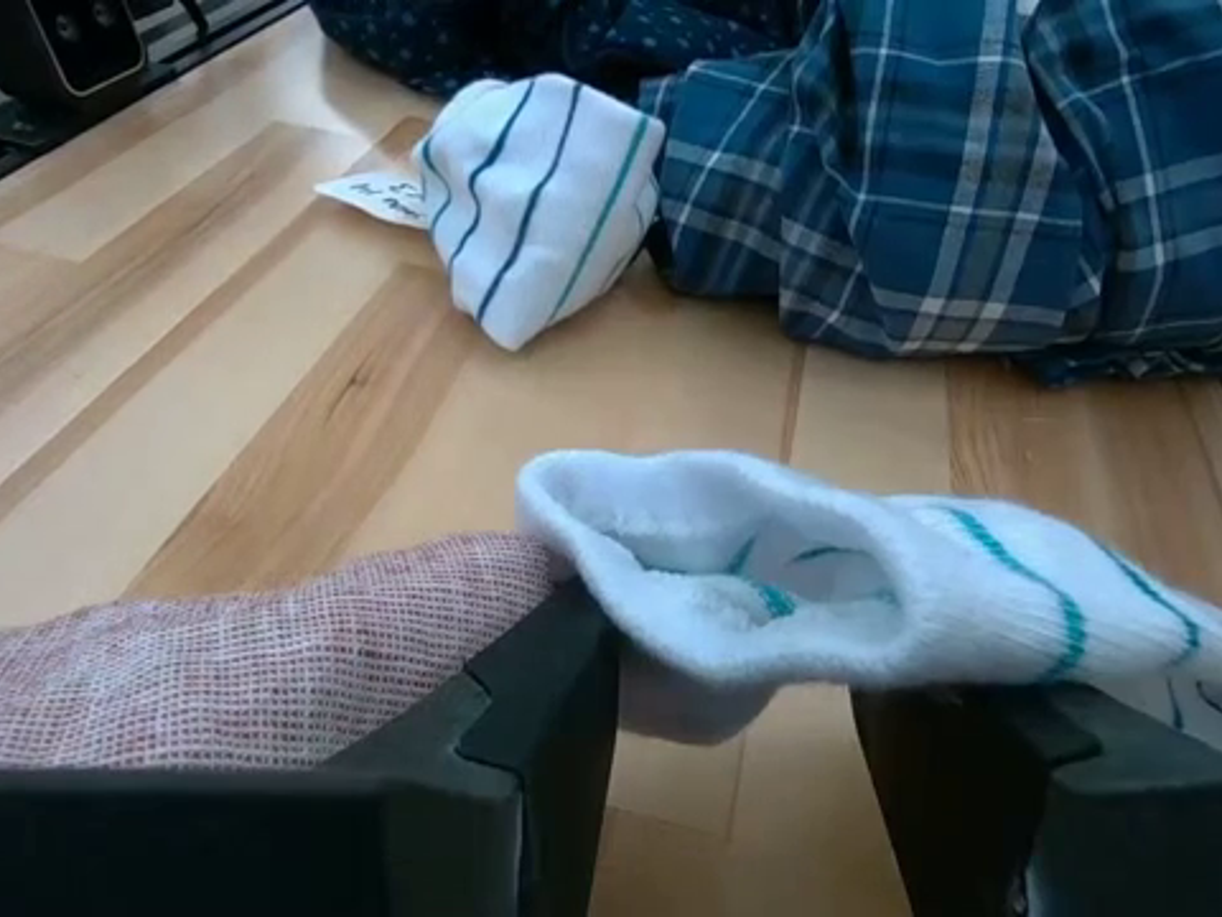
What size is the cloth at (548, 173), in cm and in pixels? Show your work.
Physical span ≈ 7.1 cm
Endpoints: (451, 284), (614, 99)
Apparent span = √((614 - 451)² + (284 - 99)²) = 247 px
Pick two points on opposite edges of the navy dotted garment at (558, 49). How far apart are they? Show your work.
Physical span ≈ 18.7 cm
Endpoints: (347, 49), (772, 49)
Apparent span = 772 - 347 = 425 px
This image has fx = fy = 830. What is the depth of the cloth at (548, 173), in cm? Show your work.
Distance = focal length × physical span / apparent span = 830 × 7.1 / 247 = 23.9 cm
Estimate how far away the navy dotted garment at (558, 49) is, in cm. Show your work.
Distance = focal length × physical span / apparent span = 830 × 18.7 / 425 = 36.5 cm
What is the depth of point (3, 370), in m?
0.217
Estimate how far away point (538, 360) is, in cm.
24.1
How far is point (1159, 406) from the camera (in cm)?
25.6
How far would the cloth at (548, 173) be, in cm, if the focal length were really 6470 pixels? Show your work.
Distance = focal length × physical span / apparent span = 6470 × 7.1 / 247 = 186.0 cm
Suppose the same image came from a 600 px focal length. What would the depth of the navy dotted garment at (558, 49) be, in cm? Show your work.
Distance = focal length × physical span / apparent span = 600 × 18.7 / 425 = 26.4 cm
